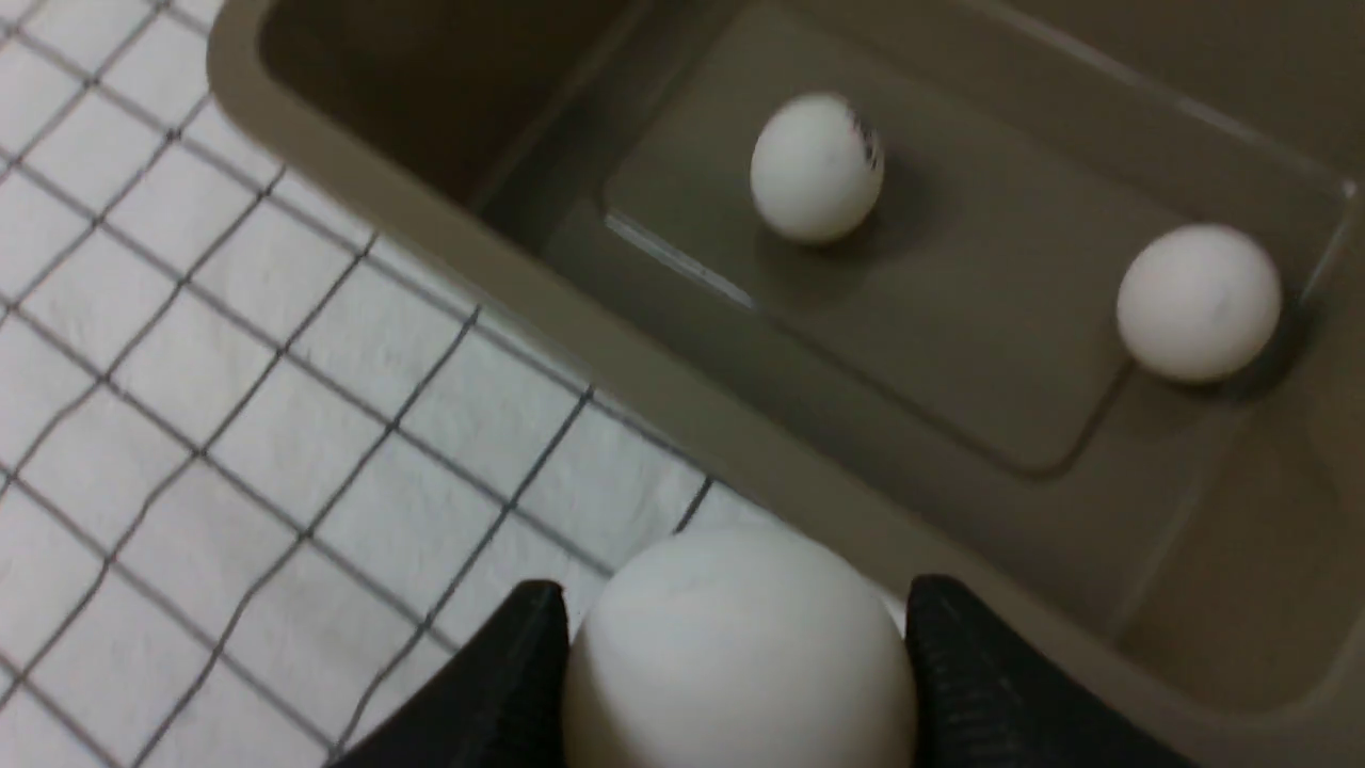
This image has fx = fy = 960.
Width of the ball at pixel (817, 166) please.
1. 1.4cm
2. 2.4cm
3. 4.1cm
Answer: 3.
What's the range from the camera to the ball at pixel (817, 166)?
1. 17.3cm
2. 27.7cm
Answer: 2.
